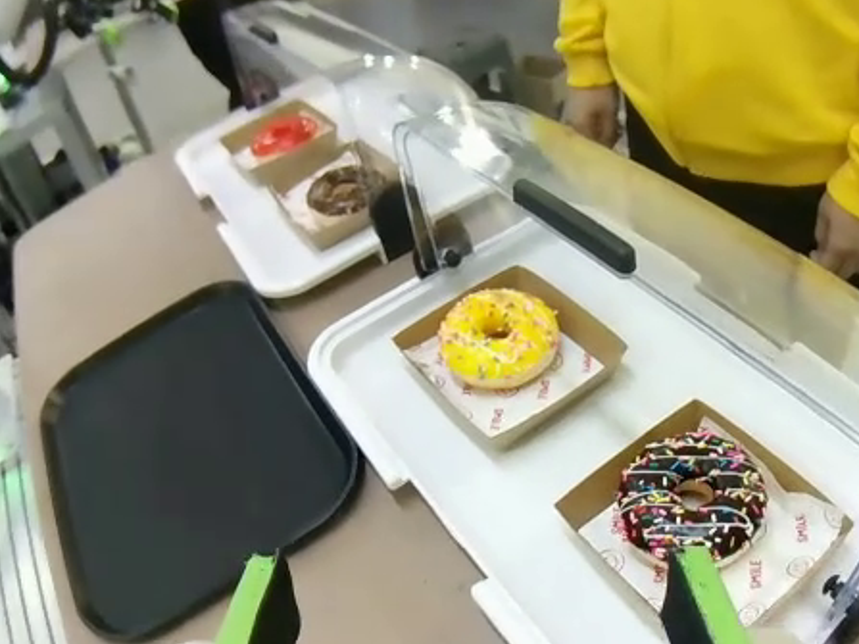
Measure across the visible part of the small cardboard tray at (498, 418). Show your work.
True size: about 13.1 cm
Edge pixels: (441, 402), (574, 302)
Apparent size = sqrt((574 - 441)^2 + (402 - 302)^2) = 166 px
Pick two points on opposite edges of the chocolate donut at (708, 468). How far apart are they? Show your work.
True size: about 9.3 cm
Edge pixels: (617, 495), (765, 495)
Apparent size = 765 - 617 = 148 px
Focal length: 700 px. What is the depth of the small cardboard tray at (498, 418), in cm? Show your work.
Distance from the camera = focal length * true size / apparent size = 700 * 13.1 / 166 = 55.2 cm
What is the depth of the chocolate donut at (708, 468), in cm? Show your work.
Distance from the camera = focal length * true size / apparent size = 700 * 9.3 / 148 = 44.0 cm
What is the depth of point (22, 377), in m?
0.65
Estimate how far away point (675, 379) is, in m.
0.52
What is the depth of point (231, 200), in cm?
81.2
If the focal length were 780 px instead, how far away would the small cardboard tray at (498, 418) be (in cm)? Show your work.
Distance from the camera = focal length * true size / apparent size = 780 * 13.1 / 166 = 61.6 cm
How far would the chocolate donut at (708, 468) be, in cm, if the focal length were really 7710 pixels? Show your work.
Distance from the camera = focal length * true size / apparent size = 7710 * 9.3 / 148 = 484.5 cm
